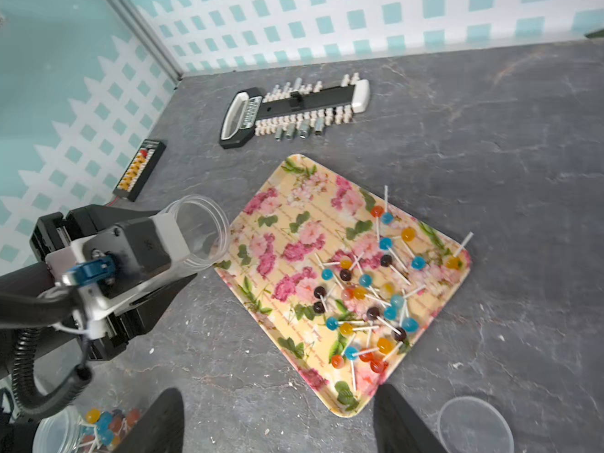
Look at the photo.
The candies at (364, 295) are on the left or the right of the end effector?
Should be right.
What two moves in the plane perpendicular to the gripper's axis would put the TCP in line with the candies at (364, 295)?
It's 4.0 inches right and 5.0 inches down.
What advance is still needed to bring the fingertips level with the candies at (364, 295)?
9.0 inches forward.
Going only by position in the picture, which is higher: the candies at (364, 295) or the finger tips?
In the picture, the candies at (364, 295) appears higher than the finger tips.
